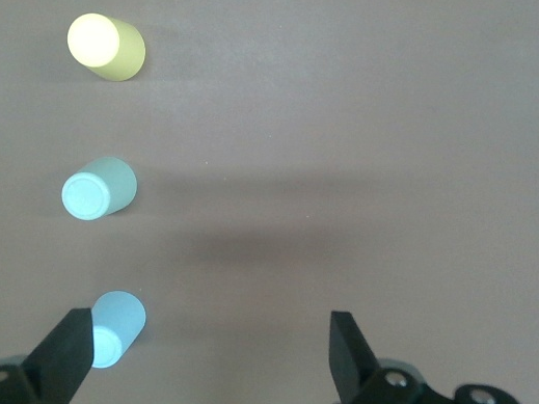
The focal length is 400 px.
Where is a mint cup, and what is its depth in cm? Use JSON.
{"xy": [102, 188], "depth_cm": 45.4}
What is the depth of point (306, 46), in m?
0.513
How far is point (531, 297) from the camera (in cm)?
56.6
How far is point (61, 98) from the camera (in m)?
0.524
